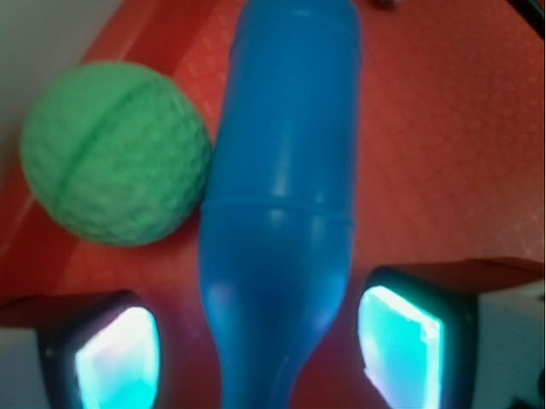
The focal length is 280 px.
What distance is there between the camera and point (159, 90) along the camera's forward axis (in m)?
0.056

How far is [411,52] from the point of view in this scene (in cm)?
9.2

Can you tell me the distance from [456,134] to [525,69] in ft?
0.154

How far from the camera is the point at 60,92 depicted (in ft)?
0.168

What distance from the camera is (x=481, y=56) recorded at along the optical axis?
9.3 centimetres

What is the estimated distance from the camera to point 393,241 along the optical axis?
80mm

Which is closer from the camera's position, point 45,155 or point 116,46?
point 45,155

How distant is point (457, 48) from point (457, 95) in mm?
20

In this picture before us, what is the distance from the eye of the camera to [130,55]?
0.252 ft

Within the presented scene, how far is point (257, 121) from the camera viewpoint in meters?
0.055

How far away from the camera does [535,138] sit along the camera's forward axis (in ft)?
0.286

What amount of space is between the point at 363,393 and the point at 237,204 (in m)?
0.067

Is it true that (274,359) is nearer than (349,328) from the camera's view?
Yes

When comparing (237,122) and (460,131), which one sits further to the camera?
(460,131)

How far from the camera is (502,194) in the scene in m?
0.083

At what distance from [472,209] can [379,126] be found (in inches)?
1.50

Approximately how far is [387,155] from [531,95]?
2.59 inches

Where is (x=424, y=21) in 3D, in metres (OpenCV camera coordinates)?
(0.060, -0.068, 0.095)

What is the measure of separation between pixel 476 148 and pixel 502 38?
0.171ft

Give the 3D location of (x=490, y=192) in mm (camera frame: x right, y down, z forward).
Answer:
(73, -5, 84)

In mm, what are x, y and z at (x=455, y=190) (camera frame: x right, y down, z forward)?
(61, -6, 84)
